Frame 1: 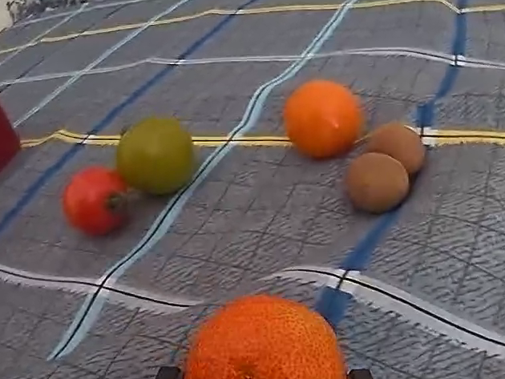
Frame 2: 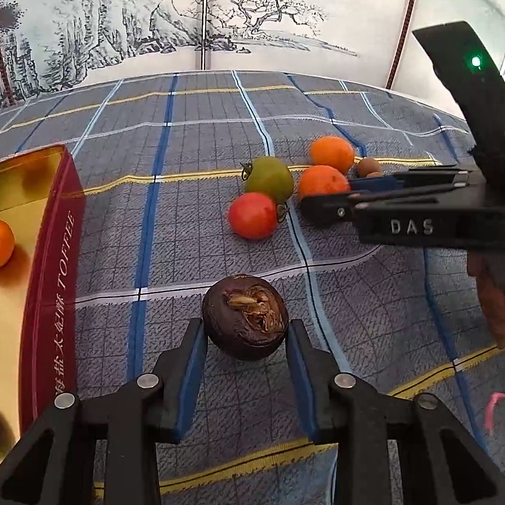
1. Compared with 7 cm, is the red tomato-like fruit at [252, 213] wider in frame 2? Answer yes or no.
no
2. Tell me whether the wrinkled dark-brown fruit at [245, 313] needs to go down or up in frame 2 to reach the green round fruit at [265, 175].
up
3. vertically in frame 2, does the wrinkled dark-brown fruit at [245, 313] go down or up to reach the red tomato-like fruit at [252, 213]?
up
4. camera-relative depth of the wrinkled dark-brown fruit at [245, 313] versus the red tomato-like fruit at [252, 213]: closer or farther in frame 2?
closer
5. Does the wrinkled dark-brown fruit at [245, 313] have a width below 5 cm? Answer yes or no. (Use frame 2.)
yes
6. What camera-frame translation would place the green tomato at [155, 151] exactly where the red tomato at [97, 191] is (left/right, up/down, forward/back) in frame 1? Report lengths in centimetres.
left: 2.5 / down: 1.9 / back: 0.7
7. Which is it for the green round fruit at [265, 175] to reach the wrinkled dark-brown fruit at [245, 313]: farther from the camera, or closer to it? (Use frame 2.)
closer
